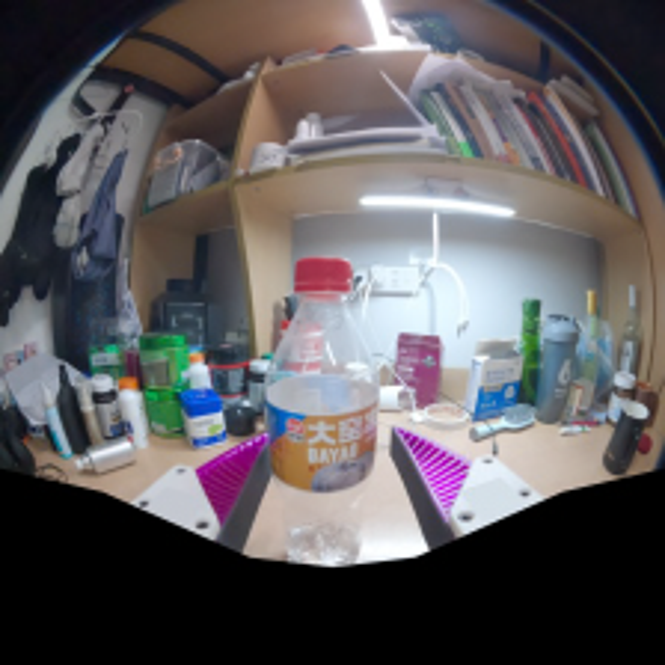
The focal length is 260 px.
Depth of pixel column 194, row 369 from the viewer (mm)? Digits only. 430
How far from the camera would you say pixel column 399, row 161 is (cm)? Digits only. 33.3
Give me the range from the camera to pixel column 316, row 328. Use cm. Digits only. 12.4
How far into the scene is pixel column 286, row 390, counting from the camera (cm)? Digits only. 11.8
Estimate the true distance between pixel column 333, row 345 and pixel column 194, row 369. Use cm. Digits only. 40.8
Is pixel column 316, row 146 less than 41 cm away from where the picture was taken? Yes.
